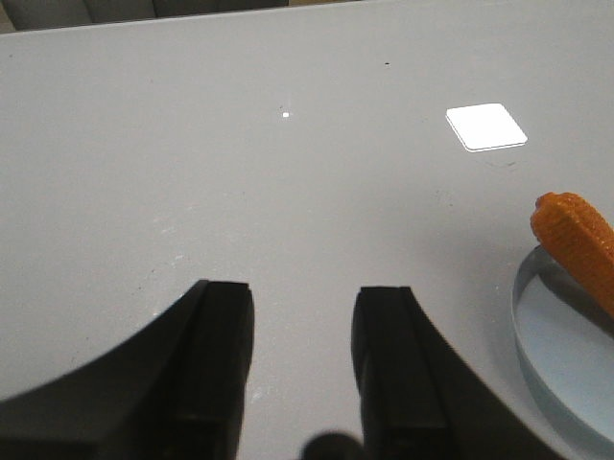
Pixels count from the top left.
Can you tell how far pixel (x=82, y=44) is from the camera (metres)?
about 0.666 metres

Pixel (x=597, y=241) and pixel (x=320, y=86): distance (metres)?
about 0.362 metres

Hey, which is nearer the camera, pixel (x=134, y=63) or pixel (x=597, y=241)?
pixel (x=597, y=241)

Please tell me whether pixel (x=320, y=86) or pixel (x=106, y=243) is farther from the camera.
pixel (x=320, y=86)

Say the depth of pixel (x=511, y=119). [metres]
about 0.544 metres

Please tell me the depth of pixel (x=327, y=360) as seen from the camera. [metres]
about 0.347 metres

